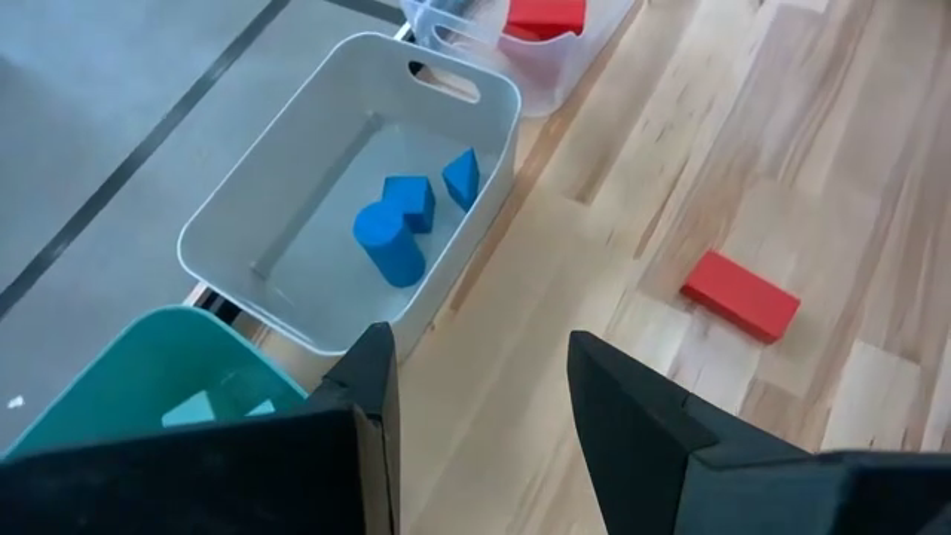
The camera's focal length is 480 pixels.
If every pixel's x is replaced by the image width minus x, which side of the red bar block seen at (754, 305) does the blue block seen at (384, 238) land on, right or left? Answer: right
Suppose the red bar block seen at (754, 305) gets nudged to the left in the picture; would it end up more centred? Answer: yes
